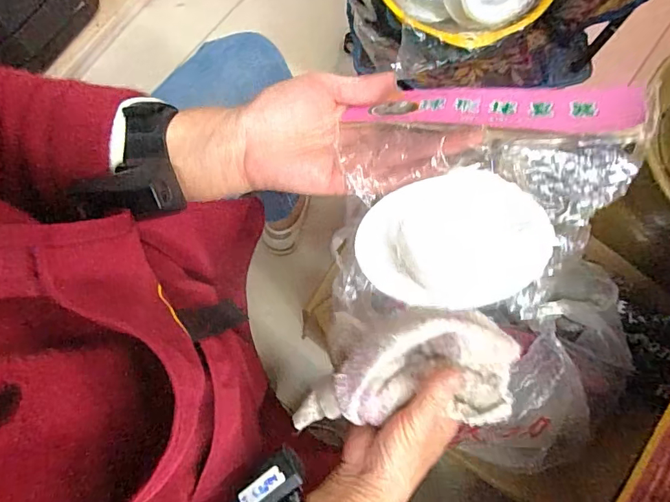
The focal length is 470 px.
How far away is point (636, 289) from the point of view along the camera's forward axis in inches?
24.24

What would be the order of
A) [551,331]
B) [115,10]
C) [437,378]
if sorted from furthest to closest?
[115,10] → [551,331] → [437,378]

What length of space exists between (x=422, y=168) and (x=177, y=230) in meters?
0.28

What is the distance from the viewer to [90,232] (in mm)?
223

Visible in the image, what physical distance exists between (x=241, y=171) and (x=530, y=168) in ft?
0.56

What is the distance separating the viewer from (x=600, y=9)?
1.959ft

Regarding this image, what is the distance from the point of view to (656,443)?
0.41m

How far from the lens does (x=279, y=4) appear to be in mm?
1075

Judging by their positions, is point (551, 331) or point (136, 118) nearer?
point (136, 118)

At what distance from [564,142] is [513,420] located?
14.56 inches

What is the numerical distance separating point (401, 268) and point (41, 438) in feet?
0.76

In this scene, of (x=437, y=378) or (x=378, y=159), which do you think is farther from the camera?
(x=437, y=378)

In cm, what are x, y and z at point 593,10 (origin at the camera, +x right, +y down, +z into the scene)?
(32.0, -30.0, 61.0)

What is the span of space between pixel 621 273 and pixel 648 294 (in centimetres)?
3.9

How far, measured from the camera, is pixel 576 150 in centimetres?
26.2

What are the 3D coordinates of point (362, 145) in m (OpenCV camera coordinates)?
(0.018, -0.069, 0.305)

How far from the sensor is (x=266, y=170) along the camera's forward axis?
0.29 metres

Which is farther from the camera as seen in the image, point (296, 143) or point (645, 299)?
point (645, 299)

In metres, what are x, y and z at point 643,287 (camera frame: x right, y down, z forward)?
(0.382, 0.045, 0.616)

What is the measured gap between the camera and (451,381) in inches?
12.98

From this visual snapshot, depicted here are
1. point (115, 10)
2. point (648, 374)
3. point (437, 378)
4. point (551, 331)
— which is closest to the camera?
point (437, 378)

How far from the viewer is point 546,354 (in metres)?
0.53
